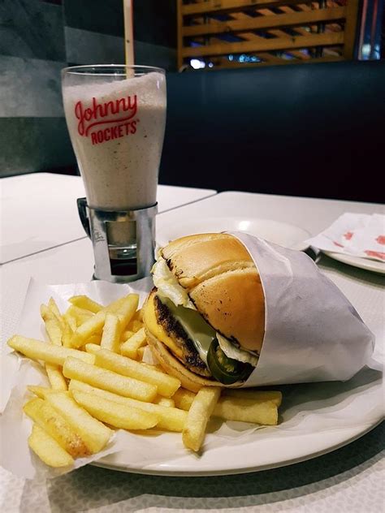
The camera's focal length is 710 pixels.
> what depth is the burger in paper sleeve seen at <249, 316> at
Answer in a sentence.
The burger in paper sleeve seen at <249, 316> appears at a camera distance of 45.7 centimetres.
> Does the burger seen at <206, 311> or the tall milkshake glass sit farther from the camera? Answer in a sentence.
When the burger seen at <206, 311> and the tall milkshake glass are compared by camera distance, the farther is the tall milkshake glass.
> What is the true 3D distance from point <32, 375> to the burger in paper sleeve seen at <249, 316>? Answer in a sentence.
The segment joining point <32, 375> and the burger in paper sleeve seen at <249, 316> has a length of 14.9 centimetres.
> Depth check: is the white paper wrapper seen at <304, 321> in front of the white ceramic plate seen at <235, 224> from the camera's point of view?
yes
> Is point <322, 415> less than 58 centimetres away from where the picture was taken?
yes
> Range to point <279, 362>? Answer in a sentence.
The camera depth at point <279, 362> is 45.9 centimetres.
